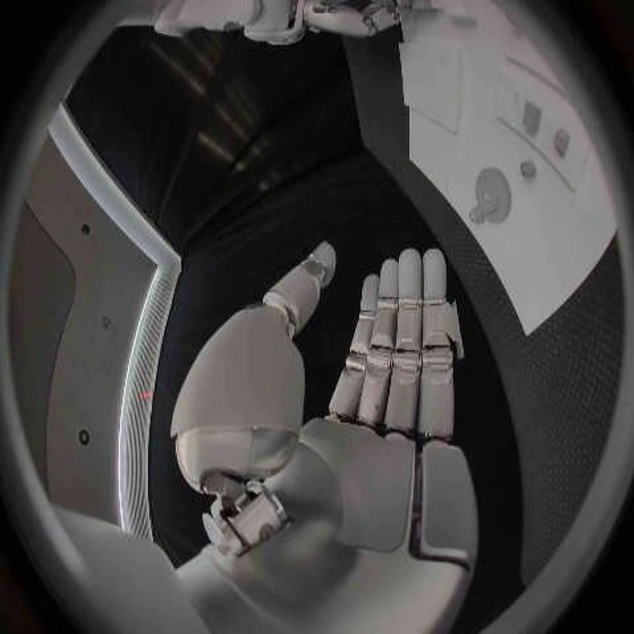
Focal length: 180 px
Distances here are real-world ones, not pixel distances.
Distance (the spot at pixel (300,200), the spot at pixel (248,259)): 50.3 centimetres
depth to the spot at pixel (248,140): 102.9 centimetres
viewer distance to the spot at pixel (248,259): 119.7 centimetres
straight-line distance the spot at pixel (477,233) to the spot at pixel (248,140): 146.1 centimetres
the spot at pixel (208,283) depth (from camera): 131.3 centimetres
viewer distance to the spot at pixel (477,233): 19.1 centimetres
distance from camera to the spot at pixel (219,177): 119.3 centimetres
